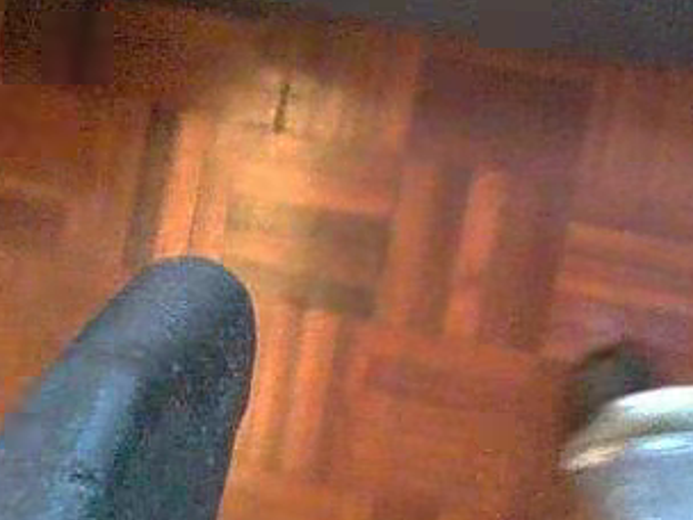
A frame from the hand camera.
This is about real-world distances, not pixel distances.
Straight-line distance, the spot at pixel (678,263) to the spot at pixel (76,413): 65.2 centimetres.
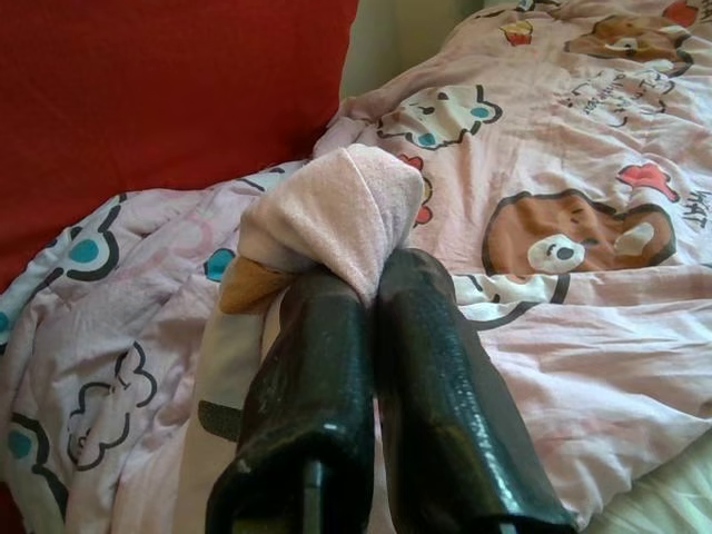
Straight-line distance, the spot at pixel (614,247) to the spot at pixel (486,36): 62.9 centimetres.
